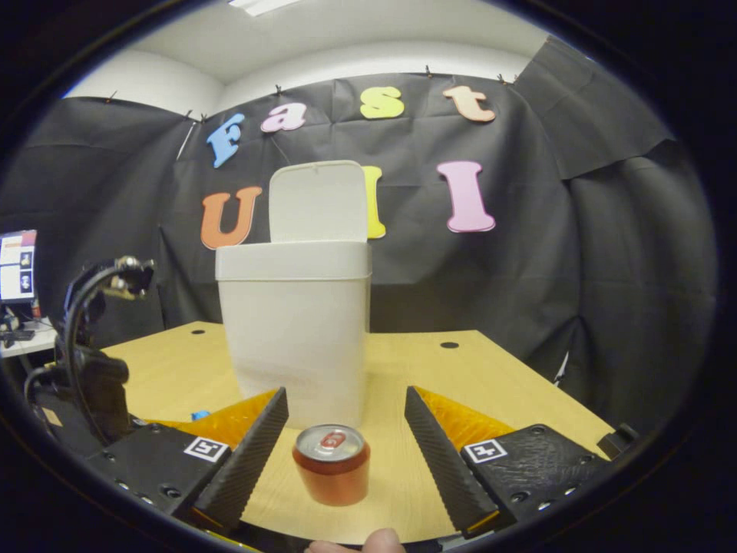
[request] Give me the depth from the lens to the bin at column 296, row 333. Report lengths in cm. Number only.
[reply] 26.9
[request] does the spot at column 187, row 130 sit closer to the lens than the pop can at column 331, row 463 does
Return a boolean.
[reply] False
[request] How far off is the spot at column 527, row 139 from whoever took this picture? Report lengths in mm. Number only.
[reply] 671
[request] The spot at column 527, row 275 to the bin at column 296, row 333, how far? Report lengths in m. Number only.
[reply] 0.785
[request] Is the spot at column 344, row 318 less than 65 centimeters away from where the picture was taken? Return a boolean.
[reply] True
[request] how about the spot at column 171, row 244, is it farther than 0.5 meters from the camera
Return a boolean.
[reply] True
